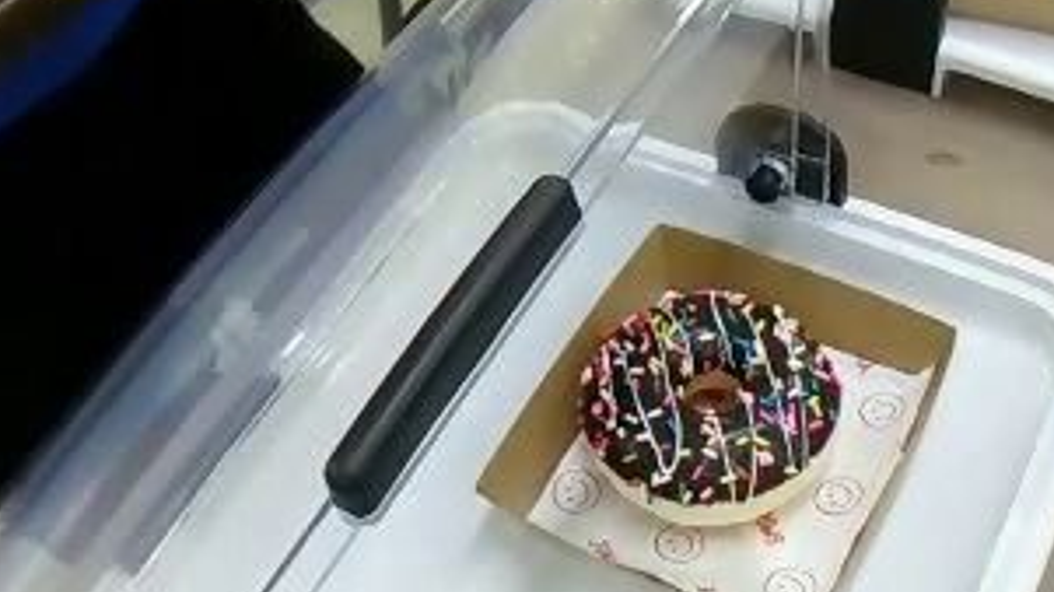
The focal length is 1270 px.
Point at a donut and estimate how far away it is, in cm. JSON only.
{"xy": [709, 397], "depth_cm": 44.8}
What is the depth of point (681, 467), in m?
0.44
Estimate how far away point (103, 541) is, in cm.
27.5
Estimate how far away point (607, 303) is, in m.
0.48
